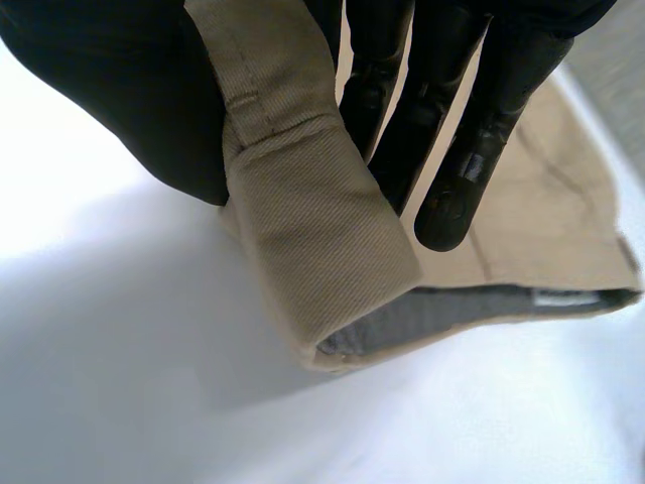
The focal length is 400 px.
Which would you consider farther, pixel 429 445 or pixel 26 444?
pixel 429 445

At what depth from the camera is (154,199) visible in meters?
0.170

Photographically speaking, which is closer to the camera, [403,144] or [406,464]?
[403,144]

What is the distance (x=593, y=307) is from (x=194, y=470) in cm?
32.1

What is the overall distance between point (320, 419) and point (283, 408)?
0.018 metres

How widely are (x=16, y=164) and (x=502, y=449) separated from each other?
263 mm

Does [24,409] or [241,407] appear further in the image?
[241,407]

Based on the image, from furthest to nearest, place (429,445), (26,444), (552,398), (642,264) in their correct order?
(642,264) → (552,398) → (429,445) → (26,444)

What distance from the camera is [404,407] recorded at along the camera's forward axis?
0.191 metres

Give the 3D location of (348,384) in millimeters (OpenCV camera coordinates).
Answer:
(13, 67, 181)

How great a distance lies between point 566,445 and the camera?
238mm

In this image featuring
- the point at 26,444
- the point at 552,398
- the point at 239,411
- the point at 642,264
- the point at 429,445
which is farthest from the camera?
the point at 642,264

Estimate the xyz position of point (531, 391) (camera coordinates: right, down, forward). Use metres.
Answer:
(0.131, 0.094, 0.242)

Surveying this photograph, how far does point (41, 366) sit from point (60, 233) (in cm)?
4.8

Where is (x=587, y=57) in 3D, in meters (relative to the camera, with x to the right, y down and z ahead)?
(0.385, -0.259, 0.564)

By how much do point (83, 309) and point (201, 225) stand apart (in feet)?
0.187

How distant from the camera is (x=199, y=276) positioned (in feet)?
0.545

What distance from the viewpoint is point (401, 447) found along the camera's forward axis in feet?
0.595

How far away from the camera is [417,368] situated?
0.205 meters

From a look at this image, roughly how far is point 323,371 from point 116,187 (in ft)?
0.388

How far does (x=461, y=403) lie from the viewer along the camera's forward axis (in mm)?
210

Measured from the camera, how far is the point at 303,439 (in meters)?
0.161

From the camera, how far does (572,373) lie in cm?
27.1
